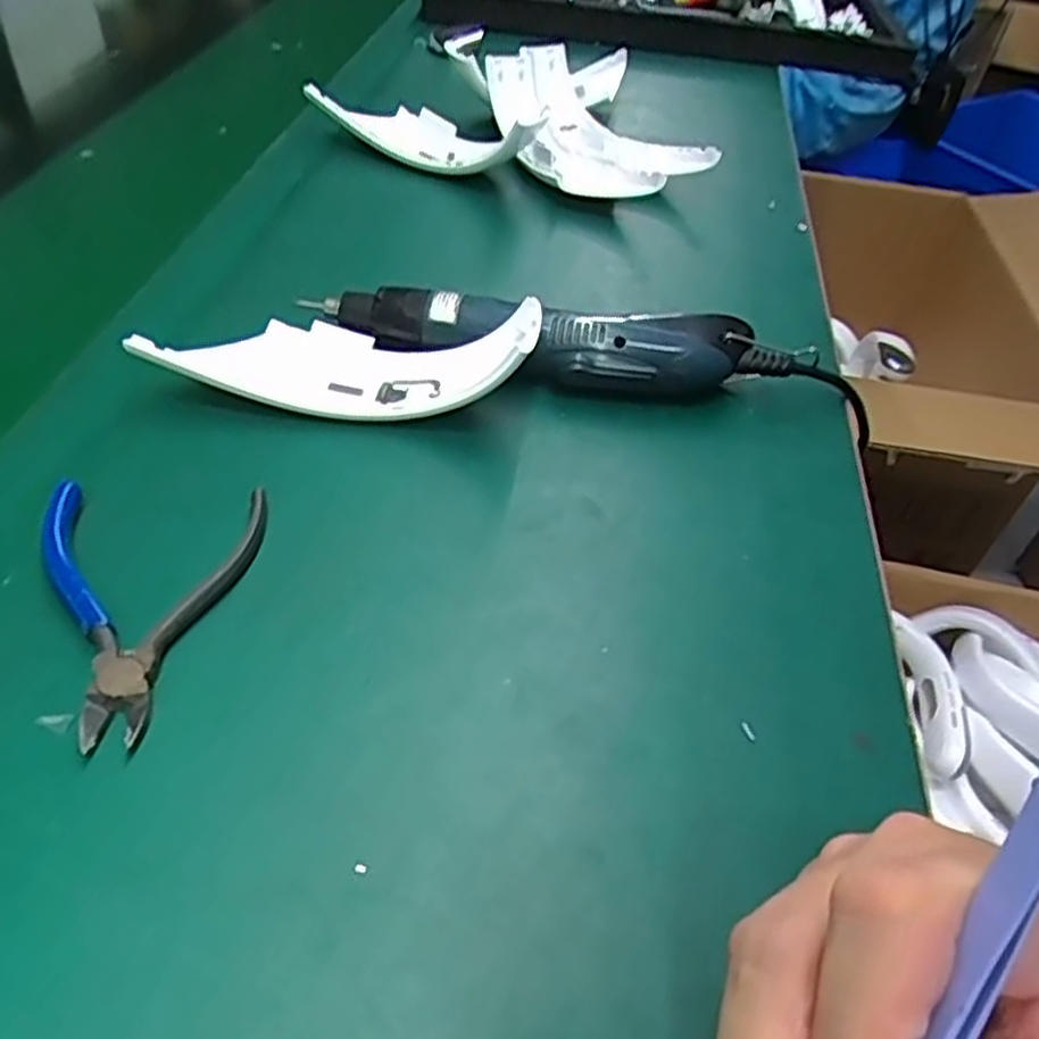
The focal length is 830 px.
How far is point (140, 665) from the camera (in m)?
0.301
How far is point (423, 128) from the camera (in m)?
0.565
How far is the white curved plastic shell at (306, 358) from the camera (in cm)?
39.1
